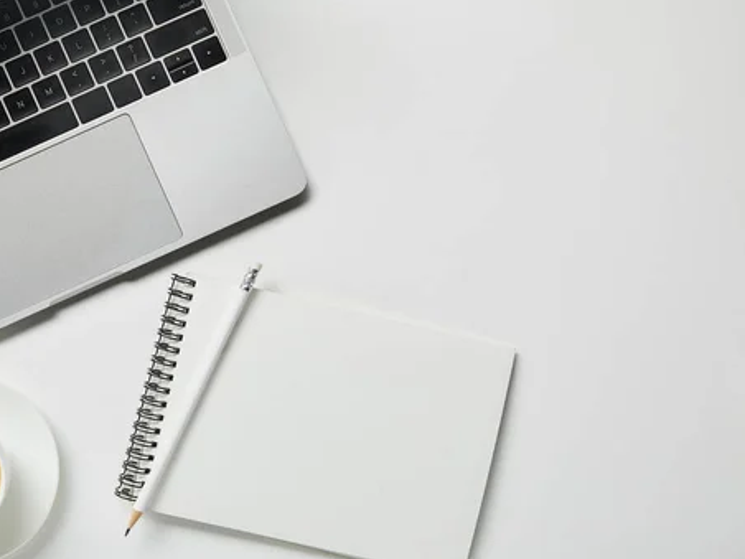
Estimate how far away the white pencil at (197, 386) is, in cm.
72.7
